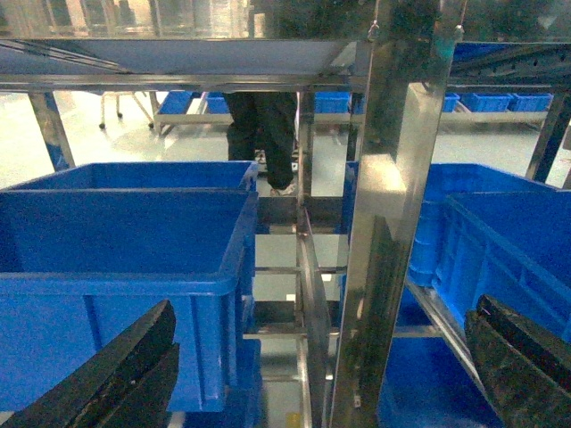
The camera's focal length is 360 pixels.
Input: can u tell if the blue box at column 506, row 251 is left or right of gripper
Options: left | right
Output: right
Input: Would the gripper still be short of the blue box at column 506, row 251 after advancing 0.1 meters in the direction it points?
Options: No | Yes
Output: Yes
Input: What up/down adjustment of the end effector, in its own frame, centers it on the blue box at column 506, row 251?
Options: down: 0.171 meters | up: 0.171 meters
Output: down: 0.171 meters
